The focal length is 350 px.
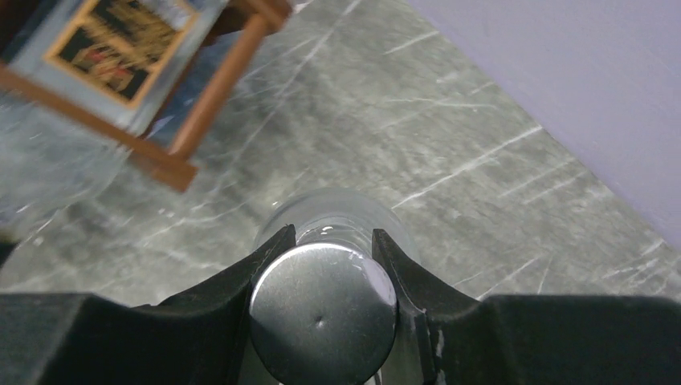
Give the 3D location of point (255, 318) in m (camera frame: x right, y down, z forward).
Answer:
(-0.020, 0.029, 0.078)

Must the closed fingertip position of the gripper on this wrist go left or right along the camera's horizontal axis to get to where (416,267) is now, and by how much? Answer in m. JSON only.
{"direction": "right", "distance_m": 0.025}

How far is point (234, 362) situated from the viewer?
0.223 feet

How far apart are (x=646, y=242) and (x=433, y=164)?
0.224 m

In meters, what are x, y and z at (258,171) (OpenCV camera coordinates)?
(-0.089, -0.020, 0.353)

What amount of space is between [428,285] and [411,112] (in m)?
0.304

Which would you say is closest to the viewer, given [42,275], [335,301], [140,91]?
[335,301]

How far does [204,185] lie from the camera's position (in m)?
0.350

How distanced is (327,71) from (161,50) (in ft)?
0.629

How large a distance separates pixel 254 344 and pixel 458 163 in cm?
31.5

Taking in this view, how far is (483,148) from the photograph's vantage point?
1.172ft

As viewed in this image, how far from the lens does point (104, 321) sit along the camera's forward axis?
37 mm

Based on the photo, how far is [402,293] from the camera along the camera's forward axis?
0.258 feet

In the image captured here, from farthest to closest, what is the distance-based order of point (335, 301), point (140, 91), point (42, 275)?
point (42, 275) > point (140, 91) > point (335, 301)

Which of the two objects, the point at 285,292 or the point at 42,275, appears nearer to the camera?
the point at 285,292

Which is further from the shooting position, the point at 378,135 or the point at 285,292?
the point at 378,135

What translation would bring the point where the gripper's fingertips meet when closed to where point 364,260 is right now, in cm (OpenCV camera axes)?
(1.0, -0.3, -6.9)

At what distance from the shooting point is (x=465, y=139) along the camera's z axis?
0.359m

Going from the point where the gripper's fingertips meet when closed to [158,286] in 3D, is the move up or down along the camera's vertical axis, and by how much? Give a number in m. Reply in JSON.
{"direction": "down", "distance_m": 0.074}

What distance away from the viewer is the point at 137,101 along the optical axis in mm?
203

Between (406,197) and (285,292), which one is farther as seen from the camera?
(406,197)

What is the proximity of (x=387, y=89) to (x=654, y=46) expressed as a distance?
0.887 ft

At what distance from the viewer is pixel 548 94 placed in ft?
1.115

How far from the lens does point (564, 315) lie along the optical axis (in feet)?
0.106

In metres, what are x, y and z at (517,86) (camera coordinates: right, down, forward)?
(0.175, -0.107, 0.355)

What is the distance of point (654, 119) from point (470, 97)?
173 mm

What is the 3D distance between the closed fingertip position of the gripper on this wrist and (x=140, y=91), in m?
0.149
